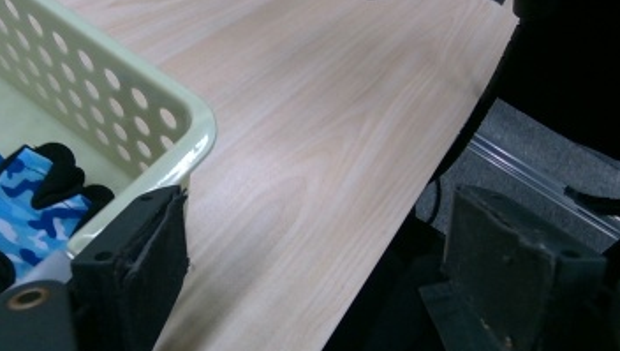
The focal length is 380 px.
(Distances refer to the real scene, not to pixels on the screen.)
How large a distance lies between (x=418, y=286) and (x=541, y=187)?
54.06 inches

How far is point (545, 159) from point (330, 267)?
5.371 feet

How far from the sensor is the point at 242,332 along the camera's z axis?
0.174 meters

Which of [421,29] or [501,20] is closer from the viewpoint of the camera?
[421,29]

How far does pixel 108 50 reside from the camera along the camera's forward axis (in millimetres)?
140

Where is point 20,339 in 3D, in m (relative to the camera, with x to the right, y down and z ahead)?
(-0.040, 0.023, 0.050)

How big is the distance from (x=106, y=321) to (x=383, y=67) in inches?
11.69

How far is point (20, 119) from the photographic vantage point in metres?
0.204

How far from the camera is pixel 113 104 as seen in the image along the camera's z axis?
0.528 feet

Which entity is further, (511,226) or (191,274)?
(191,274)

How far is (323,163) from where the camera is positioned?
0.245 metres

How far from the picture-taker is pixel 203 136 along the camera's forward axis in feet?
0.421

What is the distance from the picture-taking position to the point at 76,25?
14.3cm

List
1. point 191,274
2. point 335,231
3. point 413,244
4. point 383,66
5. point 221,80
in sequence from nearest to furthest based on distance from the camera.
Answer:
point 191,274 < point 335,231 < point 221,80 < point 383,66 < point 413,244

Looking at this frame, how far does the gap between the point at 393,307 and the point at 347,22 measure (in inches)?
9.80

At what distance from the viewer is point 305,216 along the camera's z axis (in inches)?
8.63

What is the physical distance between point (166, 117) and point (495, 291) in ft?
0.404

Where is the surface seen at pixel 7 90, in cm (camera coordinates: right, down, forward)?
(-17.6, -4.9, 21.2)

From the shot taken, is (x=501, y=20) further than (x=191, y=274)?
Yes

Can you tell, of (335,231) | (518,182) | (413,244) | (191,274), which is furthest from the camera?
(518,182)

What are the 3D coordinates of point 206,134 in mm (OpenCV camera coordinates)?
(-35, -14, 129)

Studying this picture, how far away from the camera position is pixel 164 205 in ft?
0.268

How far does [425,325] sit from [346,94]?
0.617 ft
